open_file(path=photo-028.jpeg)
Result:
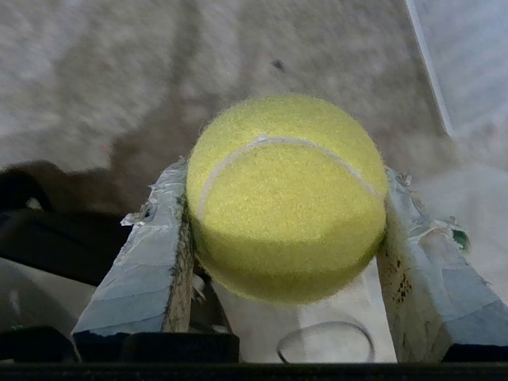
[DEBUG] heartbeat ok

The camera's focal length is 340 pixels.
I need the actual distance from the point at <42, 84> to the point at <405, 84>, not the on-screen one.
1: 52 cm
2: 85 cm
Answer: 1
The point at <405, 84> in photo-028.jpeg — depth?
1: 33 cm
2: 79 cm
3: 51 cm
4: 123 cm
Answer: 3
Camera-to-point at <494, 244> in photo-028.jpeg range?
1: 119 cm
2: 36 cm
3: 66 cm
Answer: 3
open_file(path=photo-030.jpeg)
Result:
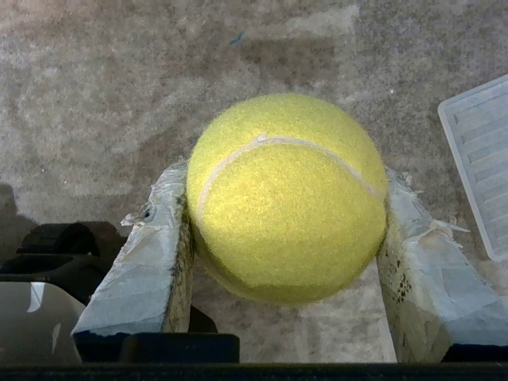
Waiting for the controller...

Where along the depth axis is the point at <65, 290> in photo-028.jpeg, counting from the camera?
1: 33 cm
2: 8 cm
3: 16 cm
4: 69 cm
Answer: 1
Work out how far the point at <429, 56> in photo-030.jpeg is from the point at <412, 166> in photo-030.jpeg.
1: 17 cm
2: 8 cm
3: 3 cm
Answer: 1
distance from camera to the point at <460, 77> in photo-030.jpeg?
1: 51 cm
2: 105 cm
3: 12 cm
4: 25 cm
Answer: 1
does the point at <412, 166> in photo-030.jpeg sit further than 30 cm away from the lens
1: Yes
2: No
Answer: 1
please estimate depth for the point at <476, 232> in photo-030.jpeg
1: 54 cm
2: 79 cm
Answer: 1
